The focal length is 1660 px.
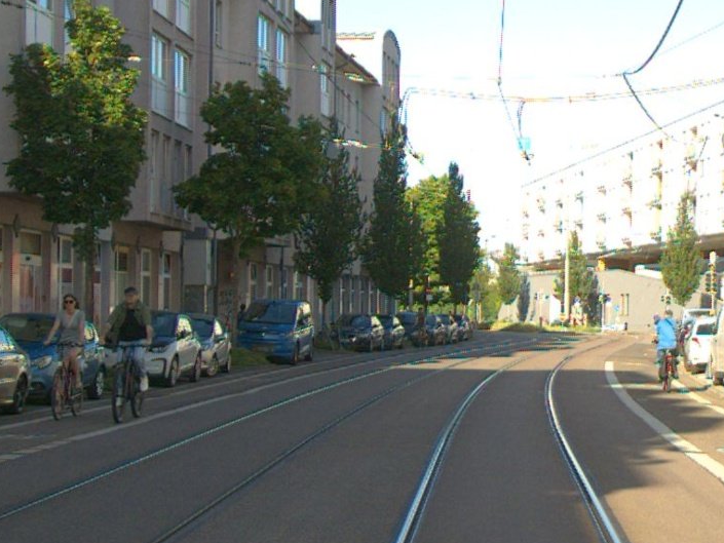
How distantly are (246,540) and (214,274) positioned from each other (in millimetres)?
51796

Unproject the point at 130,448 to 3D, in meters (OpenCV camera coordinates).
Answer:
(-2.56, 1.88, 18.63)

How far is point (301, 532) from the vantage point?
1146 cm

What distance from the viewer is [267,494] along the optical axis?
13879mm

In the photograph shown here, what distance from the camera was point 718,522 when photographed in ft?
40.4

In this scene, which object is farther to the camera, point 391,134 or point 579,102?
point 391,134

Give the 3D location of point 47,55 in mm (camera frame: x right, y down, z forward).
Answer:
(-6278, -4113, 33851)

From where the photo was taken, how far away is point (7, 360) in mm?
25118

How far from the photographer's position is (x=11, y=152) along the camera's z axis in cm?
3553

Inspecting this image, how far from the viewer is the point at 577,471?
16.4m

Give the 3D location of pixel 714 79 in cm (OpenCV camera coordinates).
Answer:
(941, -489, 4392)

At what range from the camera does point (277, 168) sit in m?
47.5

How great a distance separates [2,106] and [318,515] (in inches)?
976

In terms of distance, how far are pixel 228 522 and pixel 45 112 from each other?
76.9 feet

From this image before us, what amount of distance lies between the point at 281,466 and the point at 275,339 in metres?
34.4

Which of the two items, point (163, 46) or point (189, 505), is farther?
point (163, 46)

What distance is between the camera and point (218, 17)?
2311 inches

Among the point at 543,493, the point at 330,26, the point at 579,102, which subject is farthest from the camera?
the point at 330,26

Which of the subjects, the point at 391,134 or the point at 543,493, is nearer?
the point at 543,493

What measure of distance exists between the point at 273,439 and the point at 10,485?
5.30m

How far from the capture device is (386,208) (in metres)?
76.8

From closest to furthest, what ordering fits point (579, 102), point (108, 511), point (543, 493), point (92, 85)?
point (108, 511) < point (543, 493) < point (92, 85) < point (579, 102)

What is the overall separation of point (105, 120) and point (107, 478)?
19.8 m
